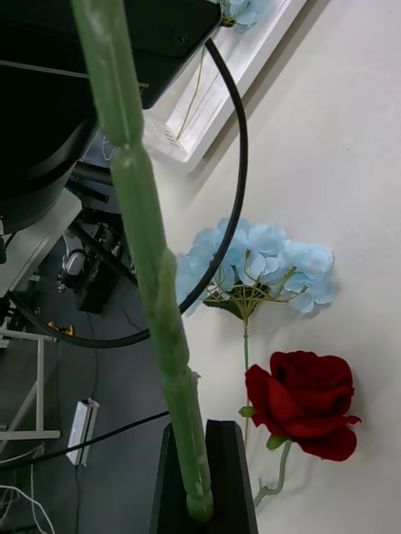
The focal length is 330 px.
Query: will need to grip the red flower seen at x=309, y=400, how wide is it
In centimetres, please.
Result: About 7.6 cm, judging by the image.
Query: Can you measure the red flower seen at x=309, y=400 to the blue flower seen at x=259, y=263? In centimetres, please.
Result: Estimated: 13.0 cm.
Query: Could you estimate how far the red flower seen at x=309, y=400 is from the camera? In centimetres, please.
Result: It's 24.0 cm away.
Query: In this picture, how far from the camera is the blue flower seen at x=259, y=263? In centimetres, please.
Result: Roughly 31.6 cm.
